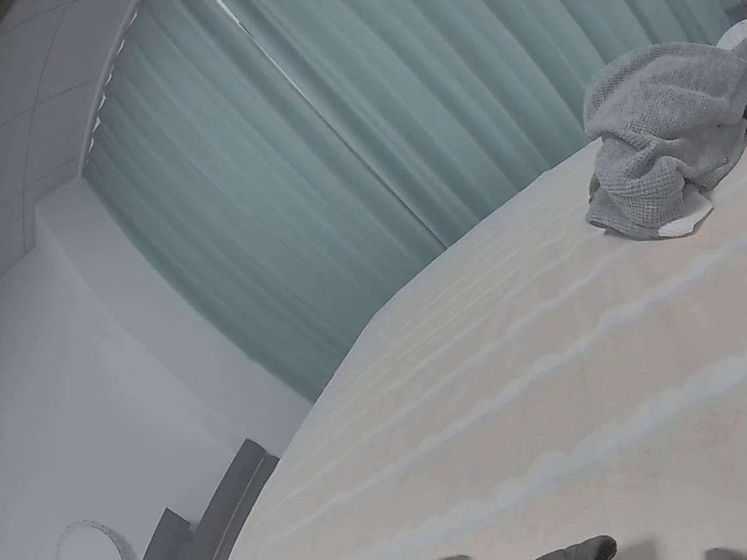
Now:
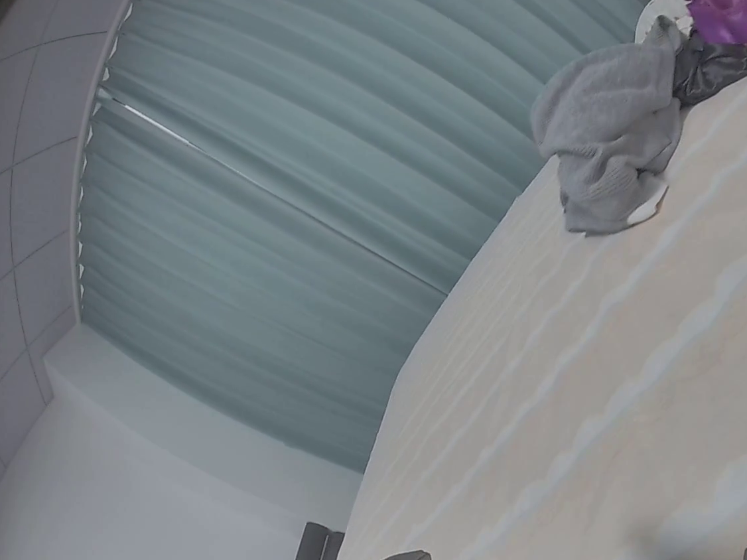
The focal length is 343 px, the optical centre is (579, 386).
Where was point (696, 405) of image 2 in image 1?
[688, 487]
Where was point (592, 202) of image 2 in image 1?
[625, 199]
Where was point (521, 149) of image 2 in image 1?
[564, 125]
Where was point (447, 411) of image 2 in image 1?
[406, 375]
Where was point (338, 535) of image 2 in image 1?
[273, 461]
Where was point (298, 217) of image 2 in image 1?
[321, 128]
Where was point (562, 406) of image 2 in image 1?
[527, 422]
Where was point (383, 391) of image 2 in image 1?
[355, 327]
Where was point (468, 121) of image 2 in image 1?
[519, 82]
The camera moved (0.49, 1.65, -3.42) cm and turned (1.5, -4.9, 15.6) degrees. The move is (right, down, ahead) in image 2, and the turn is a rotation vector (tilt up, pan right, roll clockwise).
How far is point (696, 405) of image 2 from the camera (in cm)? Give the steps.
In image 1: (688, 487)
Lens distortion: small
Without the rotation = (688, 487) rotated by (-1.5, 4.9, -15.6) degrees = (748, 462)
Parallax in y = 462 - 405 = 57 px
Pixels from centre = 462 - 386 = 76 px
Depth = (focal length × move down - pixels from centre × move ahead) / parallax = (343 × 1.65 - 76 × (-3.42)) / 57 = (565.95 - (-259.92)) / 57 = 825.87 / 57 = 14.5 cm
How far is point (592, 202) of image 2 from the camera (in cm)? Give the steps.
In image 1: (625, 199)
Lens distortion: too large to triangulate
Estimated depth ≈ 25.0 cm
